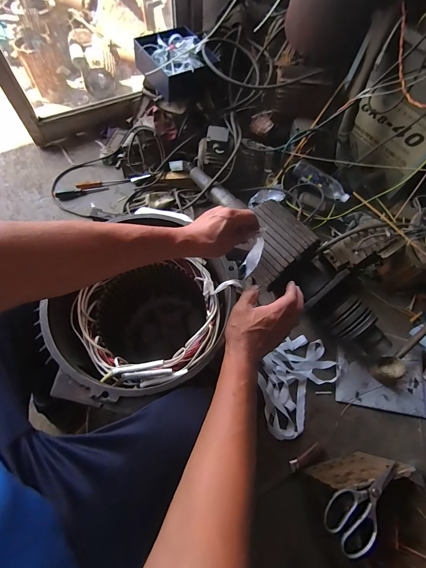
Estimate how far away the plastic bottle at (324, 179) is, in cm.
107.4
